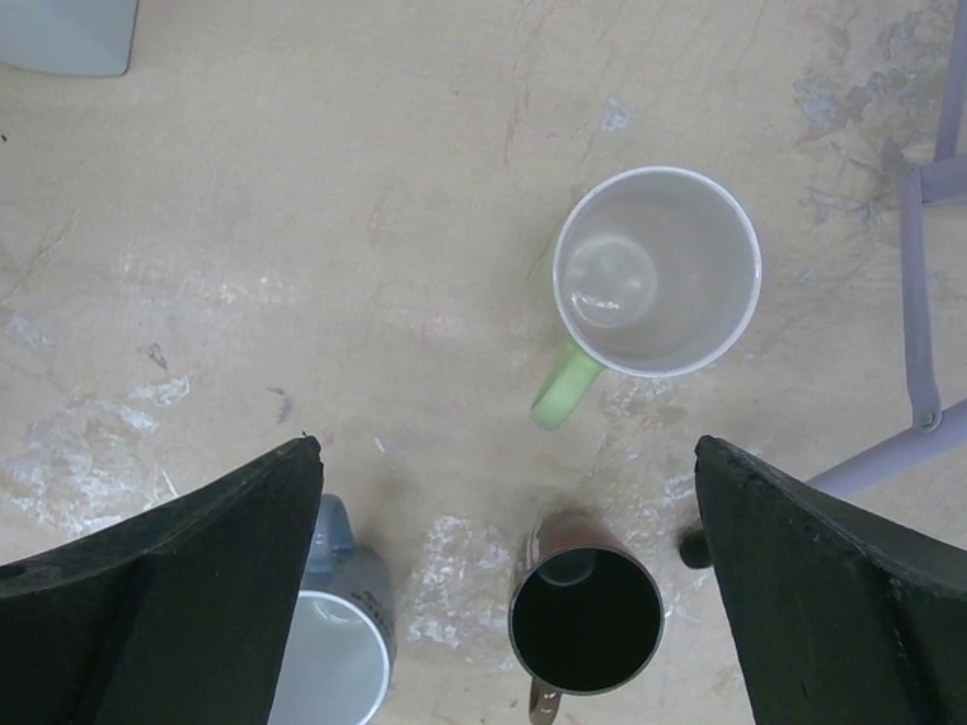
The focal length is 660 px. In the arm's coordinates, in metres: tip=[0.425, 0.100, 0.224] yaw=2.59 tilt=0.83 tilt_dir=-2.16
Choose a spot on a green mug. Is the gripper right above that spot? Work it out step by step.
Green mug: pixel (656, 272)
Where the gripper would land: (489, 427)
Offset right in the image: about 0.087 m
Offset up in the image: about 0.083 m
Image right, in the arm's axes = (cos(yaw), sin(yaw)) = (cos(2.59), sin(2.59)) = (-0.852, 0.524)
Image up, in the arm's axes = (-sin(yaw), cos(yaw)) = (-0.524, -0.852)
Move = offset right * image right + offset up * image up = 0.087 * (-0.852, 0.524) + 0.083 * (-0.524, -0.852) = (-0.118, -0.025) m
New position = tip + move = (0.425, 0.100) + (-0.118, -0.025) = (0.307, 0.075) m
Length of the move = sqrt((-0.118)^2 + (-0.025)^2) = 0.121 m
Lined up (within 0.02 m)? 0.121 >= 0.02, so no
